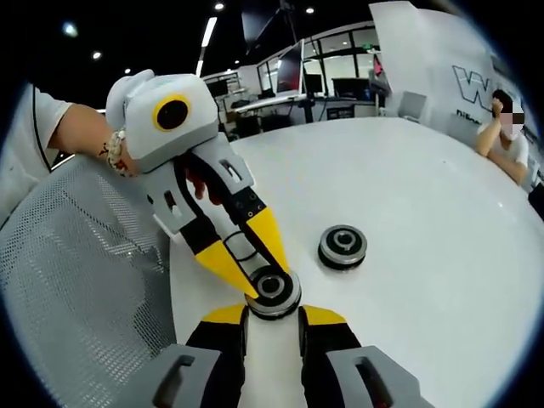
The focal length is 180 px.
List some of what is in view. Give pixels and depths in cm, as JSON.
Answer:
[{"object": "wheel", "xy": [274, 293], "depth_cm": 11.6}]

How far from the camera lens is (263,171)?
309 mm

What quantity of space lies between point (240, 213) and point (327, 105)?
2.080 meters

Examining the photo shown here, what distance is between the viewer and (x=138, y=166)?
0.350 feet

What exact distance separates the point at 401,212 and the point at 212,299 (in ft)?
0.732

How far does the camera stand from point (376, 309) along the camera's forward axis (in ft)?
0.351

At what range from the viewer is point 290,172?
290mm

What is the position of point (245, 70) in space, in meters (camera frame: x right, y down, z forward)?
(-0.793, -3.986, 3.713)

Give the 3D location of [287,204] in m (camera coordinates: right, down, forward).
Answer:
(0.017, -0.014, 0.223)

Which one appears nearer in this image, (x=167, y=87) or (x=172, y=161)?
(x=167, y=87)

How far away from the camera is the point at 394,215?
0.177 meters

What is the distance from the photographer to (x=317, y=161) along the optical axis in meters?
0.309

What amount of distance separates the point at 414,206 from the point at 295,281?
0.186 m

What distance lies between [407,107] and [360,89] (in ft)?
2.814

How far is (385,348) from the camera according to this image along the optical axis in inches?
3.21

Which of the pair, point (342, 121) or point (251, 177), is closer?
point (251, 177)

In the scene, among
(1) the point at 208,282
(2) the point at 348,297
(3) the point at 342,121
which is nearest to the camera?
(2) the point at 348,297

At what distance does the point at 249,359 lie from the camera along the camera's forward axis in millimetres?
95
